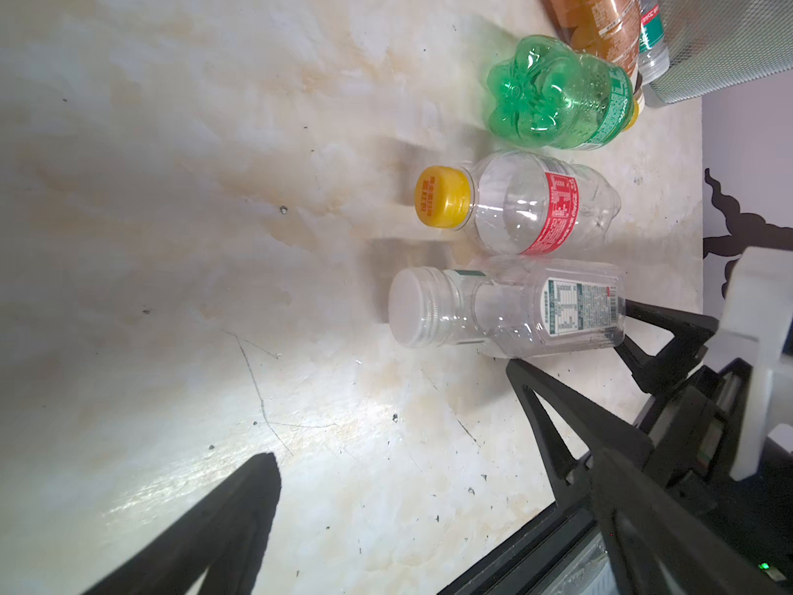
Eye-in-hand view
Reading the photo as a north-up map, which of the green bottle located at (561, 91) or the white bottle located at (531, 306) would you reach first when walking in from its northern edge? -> the green bottle
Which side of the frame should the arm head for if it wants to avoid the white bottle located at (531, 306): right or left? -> left
